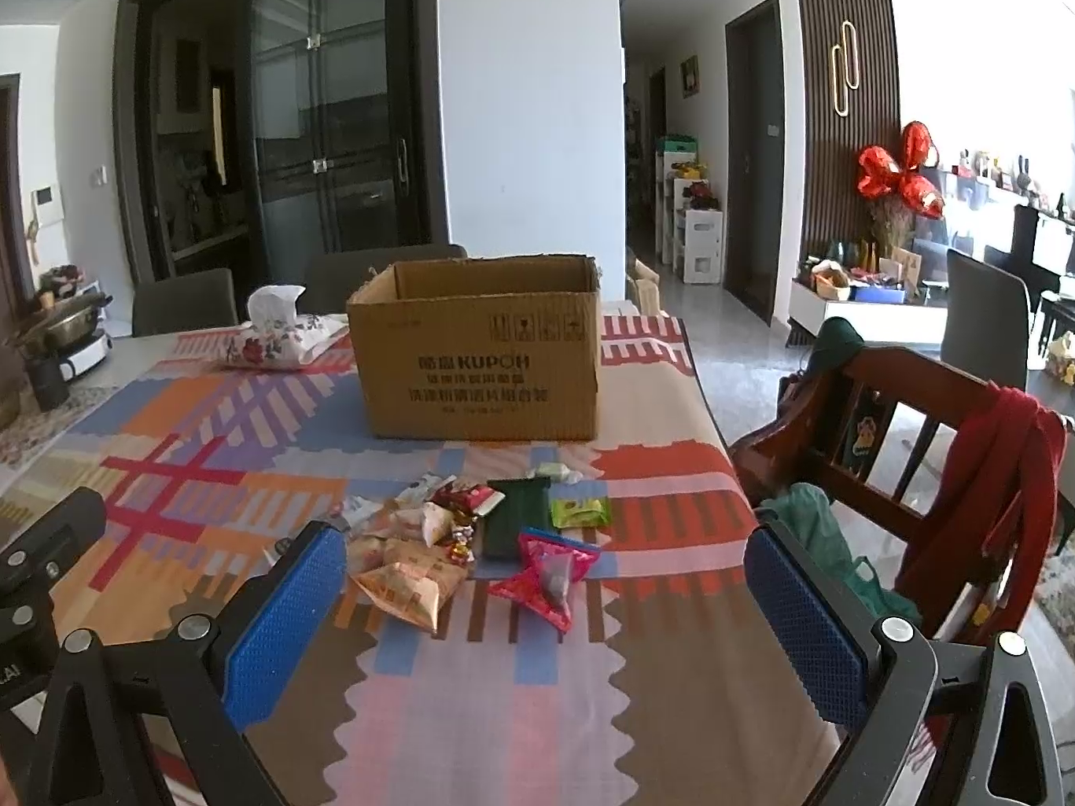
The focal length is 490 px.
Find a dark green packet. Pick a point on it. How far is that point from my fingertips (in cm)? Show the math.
Where the fingertips would meet: at (550, 513), depth ≈ 12.9 cm
Dark green packet: at (523, 506), depth ≈ 37.0 cm
Forward = object depth − fingertip depth = 37.0 − 12.9 = 24.1 cm
Right of the fingertips ≈ -1.9 cm
Down from the fingertips ≈ 6.3 cm
Straight-line distance = √(forward² + right² + down²) = √(24.1² + (-1.9)² + 6.3²) = 25.0 cm
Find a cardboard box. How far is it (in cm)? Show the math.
Position in the image: (466, 351)
Opposite edges: (355, 347), (599, 347)
Size in the image = 599 − 355 = 244 px
True size ≈ 22.7 cm
Depth = focal length × true size ÷ size in the image = 490 × 22.7 ÷ 244 = 45.6 cm
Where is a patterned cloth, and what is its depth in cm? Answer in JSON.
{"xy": [654, 730], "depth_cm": 20.7}
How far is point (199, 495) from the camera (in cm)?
38.9
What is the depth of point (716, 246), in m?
3.56
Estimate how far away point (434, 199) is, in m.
1.51
